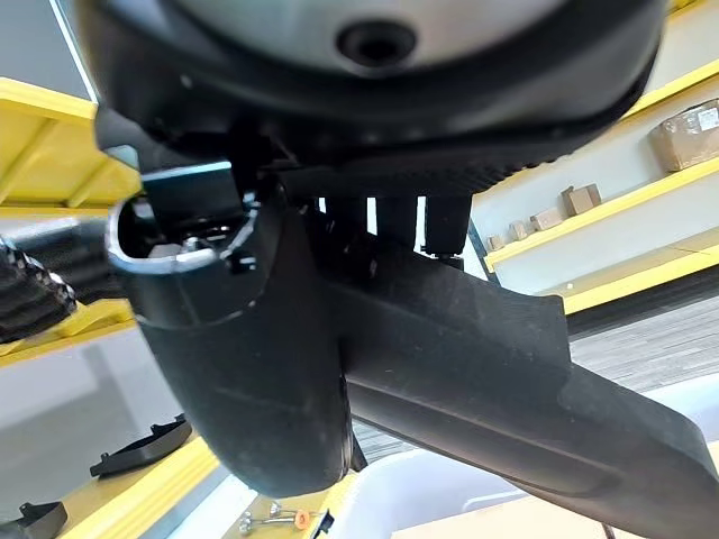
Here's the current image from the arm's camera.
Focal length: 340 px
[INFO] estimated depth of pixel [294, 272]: 6 cm.
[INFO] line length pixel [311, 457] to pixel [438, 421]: 4 cm.
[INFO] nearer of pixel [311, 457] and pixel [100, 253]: Pixel [311, 457].
